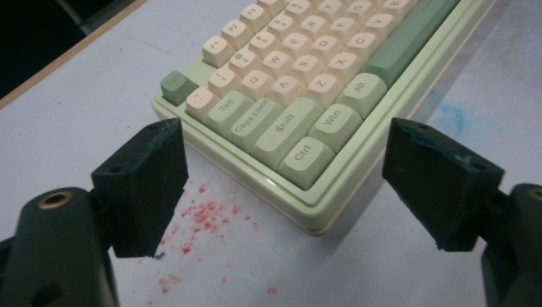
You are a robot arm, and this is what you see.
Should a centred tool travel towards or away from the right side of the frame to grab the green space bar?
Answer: towards
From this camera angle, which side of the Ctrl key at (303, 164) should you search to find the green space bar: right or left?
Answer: right
